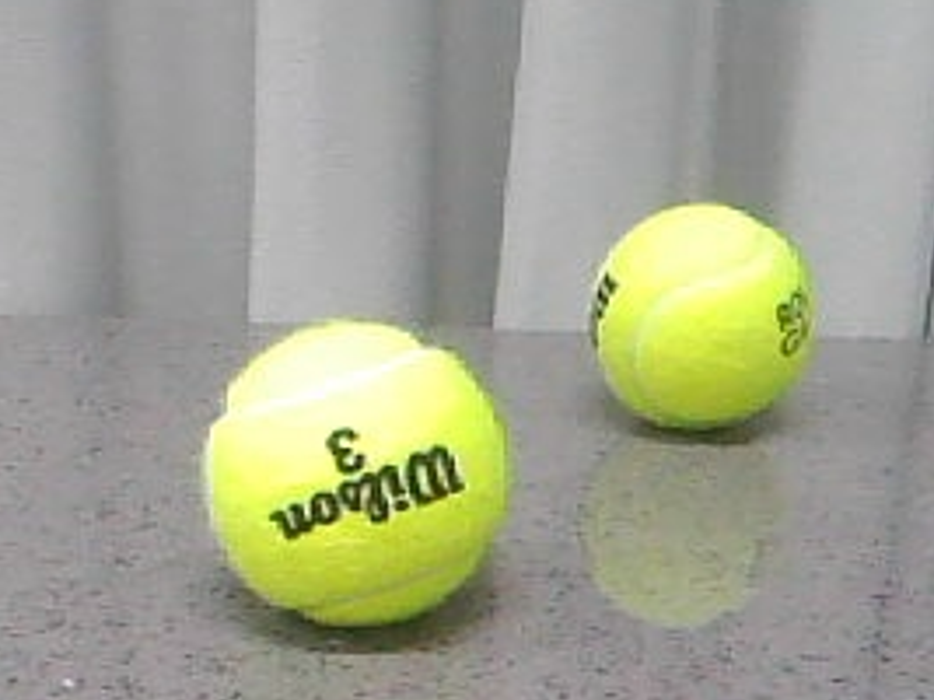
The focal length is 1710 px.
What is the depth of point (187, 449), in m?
0.538
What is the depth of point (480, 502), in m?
0.383
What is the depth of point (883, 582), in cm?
43.5
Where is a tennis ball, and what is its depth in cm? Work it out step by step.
Pixel: (355, 456)
Edges: (221, 413), (491, 538)
Apparent size = √((491 − 221)² + (538 − 413)²) = 298 px
Real size ≈ 6.8 cm
Distance from the camera = focal length × real size ÷ apparent size = 1710 × 6.8 ÷ 298 = 39.0 cm
